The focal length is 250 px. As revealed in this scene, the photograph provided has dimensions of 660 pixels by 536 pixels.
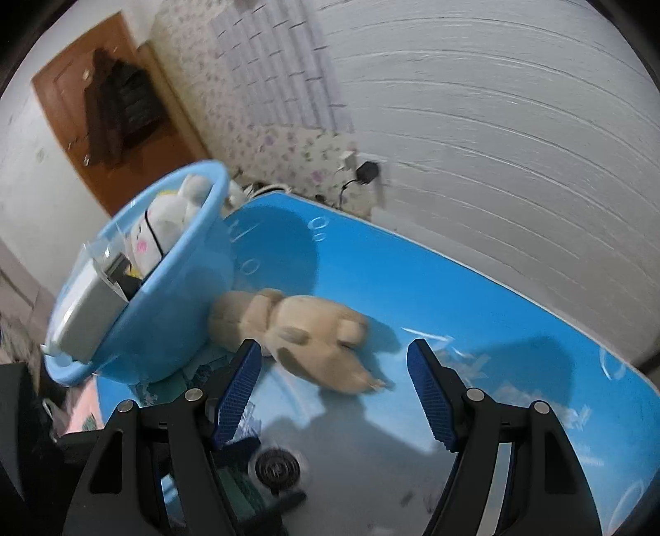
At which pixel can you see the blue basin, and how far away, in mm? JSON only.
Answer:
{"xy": [164, 313], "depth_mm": 145}

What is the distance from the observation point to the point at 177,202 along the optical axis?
0.18 meters

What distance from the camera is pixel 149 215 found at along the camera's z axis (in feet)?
0.57

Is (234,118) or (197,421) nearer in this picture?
(197,421)

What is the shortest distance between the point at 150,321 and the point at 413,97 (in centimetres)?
60.4

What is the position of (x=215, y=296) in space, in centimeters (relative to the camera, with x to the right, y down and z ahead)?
(-9.0, 1.1, 18.6)

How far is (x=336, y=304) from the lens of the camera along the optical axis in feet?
0.49

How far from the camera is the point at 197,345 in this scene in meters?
0.19

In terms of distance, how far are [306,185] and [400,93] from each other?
2.249 feet

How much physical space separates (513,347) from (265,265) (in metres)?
0.22

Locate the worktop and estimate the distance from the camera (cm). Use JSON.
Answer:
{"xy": [474, 297], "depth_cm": 16.5}

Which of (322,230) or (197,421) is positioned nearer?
(197,421)

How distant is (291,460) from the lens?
0.421ft

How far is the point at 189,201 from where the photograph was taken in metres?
0.18

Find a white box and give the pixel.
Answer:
(81, 318)

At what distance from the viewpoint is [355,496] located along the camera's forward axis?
10.7 centimetres

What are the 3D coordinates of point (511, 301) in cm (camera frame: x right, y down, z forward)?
(13.4, 1.4, 15.3)

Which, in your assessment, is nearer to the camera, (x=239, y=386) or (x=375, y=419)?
(x=239, y=386)

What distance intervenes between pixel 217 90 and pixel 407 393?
56.59 inches

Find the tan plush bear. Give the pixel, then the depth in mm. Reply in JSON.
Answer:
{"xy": [305, 334], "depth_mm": 141}

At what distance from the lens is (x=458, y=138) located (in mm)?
432
